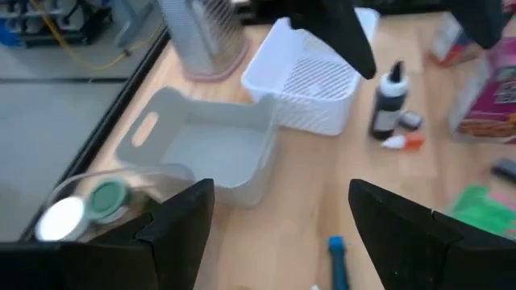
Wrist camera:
* **fingertip-to-blue-capped bottle @ x=337, y=258 distance (centimeters):** 20.6
